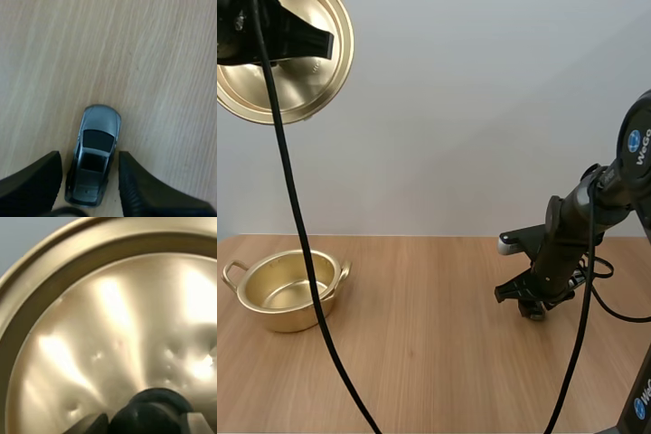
[request] What's the depth to the spot at pixel x=85, y=297, in centimetres? Leave out the unit.
[reply] 17.5
[request] How far back from the lens is the spot at pixel x=213, y=291, in centimetres? Leave out the unit.
[reply] 15.8
[request] Depth to the spot at pixel x=128, y=345, please. [centimetres] Leave out the unit.
[reply] 16.6
